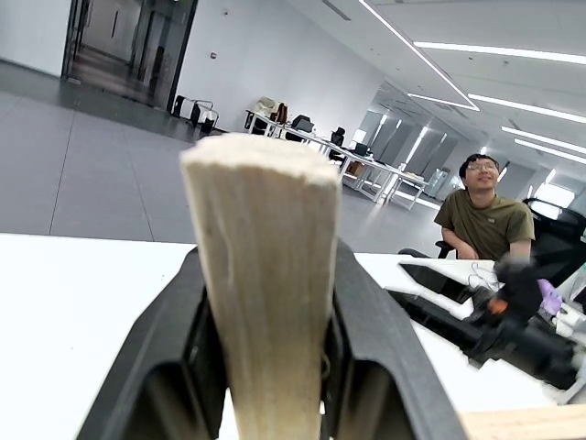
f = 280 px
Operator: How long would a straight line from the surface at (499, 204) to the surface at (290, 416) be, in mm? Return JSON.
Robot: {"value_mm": 1593}
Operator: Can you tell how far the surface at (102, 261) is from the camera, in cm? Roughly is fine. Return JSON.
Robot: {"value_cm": 38}
